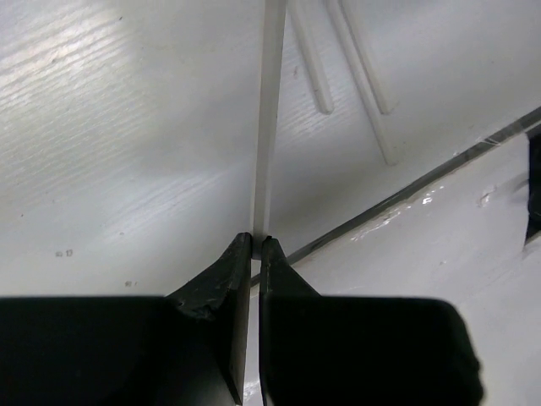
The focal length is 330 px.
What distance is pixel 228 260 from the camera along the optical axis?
108 millimetres

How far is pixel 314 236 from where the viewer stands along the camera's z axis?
0.234 meters

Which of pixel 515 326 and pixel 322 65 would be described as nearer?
pixel 322 65

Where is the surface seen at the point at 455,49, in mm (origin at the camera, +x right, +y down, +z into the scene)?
(116, -98, 206)

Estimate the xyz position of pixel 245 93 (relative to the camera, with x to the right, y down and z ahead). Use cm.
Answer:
(-1.3, -6.1, 17.9)

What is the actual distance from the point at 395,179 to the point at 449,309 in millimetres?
214

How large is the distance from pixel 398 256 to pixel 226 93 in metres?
0.181

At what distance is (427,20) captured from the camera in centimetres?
19.3

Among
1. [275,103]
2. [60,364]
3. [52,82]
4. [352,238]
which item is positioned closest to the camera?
[60,364]

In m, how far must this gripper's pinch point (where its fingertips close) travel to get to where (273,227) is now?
0.072

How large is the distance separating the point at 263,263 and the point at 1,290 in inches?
6.59

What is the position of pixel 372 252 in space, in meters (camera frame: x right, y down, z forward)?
(0.077, 0.035, 0.251)

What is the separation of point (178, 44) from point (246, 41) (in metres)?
0.034

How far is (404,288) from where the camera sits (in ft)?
0.919

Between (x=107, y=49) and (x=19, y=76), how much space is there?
4.0 centimetres

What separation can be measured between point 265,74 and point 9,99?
4.74 inches

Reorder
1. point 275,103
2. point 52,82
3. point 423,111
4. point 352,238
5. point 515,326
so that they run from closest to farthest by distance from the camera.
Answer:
point 52,82 → point 275,103 → point 423,111 → point 352,238 → point 515,326

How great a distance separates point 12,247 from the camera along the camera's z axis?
0.175m

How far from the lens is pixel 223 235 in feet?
0.694

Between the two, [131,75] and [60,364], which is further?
[131,75]

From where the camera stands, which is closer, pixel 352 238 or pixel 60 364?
pixel 60 364

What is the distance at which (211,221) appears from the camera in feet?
0.671

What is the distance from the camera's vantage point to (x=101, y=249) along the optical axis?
0.191 metres

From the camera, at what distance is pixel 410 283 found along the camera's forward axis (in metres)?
0.280

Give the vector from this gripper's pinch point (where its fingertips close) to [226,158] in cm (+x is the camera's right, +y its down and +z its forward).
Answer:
(-1.9, -4.4, 4.2)

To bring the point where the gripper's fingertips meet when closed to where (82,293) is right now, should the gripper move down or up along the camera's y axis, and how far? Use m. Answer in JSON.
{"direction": "down", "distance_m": 0.036}

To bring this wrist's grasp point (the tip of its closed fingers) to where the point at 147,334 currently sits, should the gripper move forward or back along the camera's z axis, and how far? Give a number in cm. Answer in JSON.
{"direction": "back", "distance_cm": 11.7}
